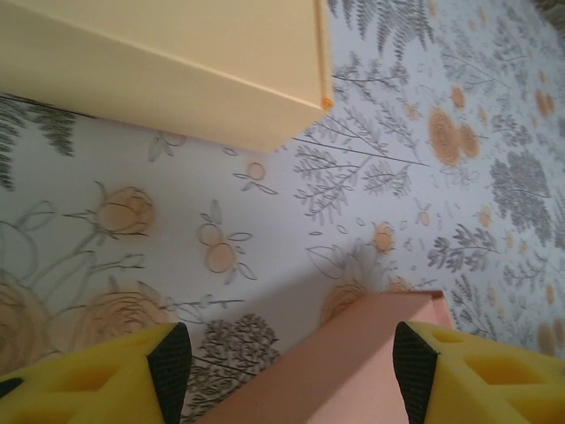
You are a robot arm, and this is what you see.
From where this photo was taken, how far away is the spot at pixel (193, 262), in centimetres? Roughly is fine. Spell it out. Thirteen centimetres.
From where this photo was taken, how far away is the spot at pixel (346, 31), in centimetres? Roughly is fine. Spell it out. Twenty-two centimetres.
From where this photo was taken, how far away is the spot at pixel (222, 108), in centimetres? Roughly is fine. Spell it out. Twelve centimetres.
